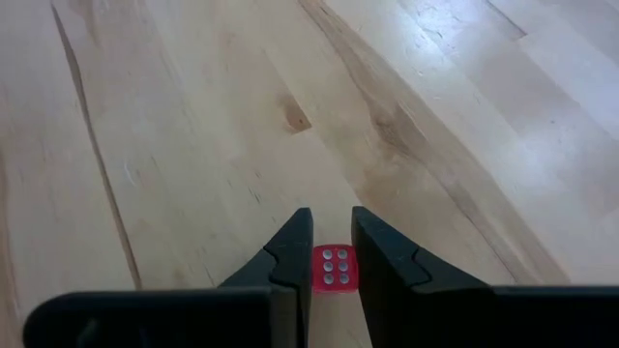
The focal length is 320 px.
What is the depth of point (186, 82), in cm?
14.8
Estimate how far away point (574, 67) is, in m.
0.174
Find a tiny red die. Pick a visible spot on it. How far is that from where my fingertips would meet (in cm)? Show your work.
Where the fingertips would meet: pixel (337, 226), depth ≈ 10.9 cm
Tiny red die: pixel (334, 256), depth ≈ 10.0 cm
Forward = object depth - fingertip depth = 10.0 - 10.9 = -0.9 cm
Right of the fingertips ≈ -0.2 cm
Down from the fingertips ≈ 0.8 cm
Distance = √(forward² + right² + down²) = √((-0.9)² + (-0.2)² + 0.8²) = 1.2 cm
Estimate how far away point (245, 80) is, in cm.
15.1
